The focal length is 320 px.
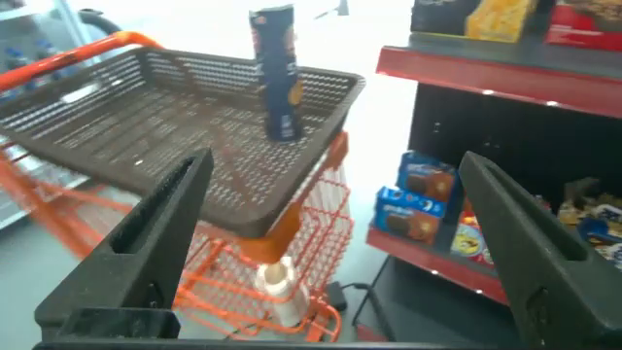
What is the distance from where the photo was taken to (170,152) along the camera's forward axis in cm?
54.4

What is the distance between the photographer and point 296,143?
0.523m

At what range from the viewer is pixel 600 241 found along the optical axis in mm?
501

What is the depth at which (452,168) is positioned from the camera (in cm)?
73.5

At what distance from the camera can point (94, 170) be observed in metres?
0.396

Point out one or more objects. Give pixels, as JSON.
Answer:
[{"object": "cart", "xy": [125, 107]}, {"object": "chip can", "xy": [274, 72]}]

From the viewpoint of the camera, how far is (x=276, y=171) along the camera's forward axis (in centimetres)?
48.7
